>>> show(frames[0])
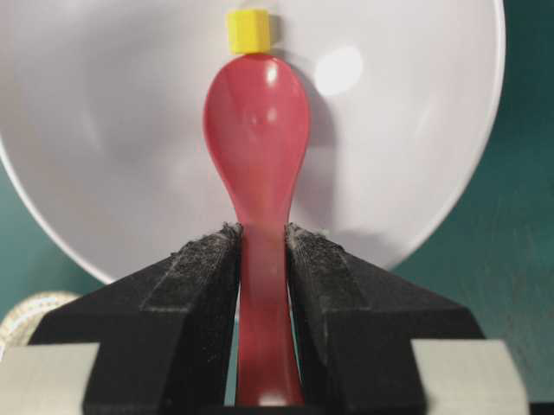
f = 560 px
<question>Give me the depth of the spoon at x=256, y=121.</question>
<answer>approximately 18.7 cm</answer>
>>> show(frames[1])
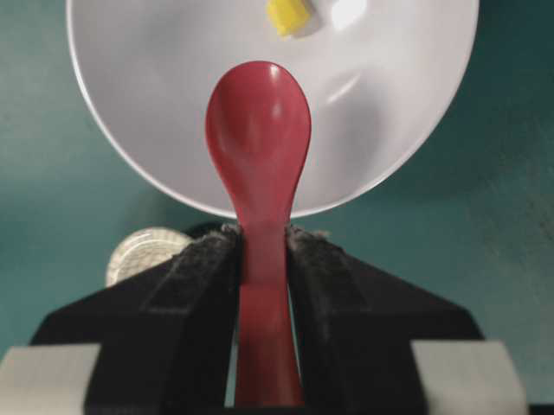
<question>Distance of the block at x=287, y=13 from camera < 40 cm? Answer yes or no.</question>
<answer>yes</answer>
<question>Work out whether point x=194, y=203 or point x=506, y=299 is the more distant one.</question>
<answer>point x=506, y=299</answer>
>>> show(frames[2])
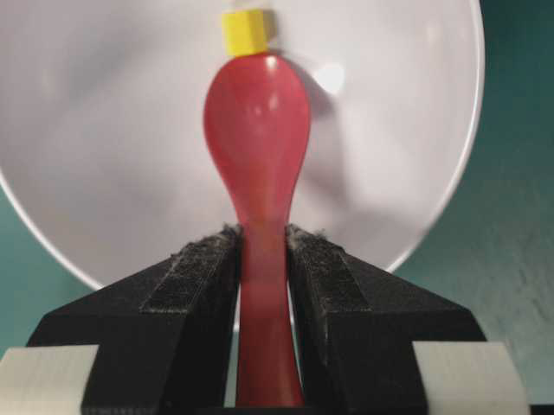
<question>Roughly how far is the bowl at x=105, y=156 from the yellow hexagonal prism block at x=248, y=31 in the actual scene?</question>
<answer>approximately 6.9 cm</answer>
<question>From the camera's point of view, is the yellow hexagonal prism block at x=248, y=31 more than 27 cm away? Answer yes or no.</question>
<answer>no</answer>
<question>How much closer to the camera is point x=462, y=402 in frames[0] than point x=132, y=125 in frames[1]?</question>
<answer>15.7 cm</answer>
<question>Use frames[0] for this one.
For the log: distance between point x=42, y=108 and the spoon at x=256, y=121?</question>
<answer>approximately 7.2 cm</answer>
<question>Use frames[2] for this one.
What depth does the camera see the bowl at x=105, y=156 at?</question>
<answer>approximately 20.8 cm</answer>
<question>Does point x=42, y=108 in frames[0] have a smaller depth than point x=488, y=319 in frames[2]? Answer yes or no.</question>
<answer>yes</answer>
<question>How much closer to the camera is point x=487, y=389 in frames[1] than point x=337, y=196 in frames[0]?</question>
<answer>11.8 cm</answer>
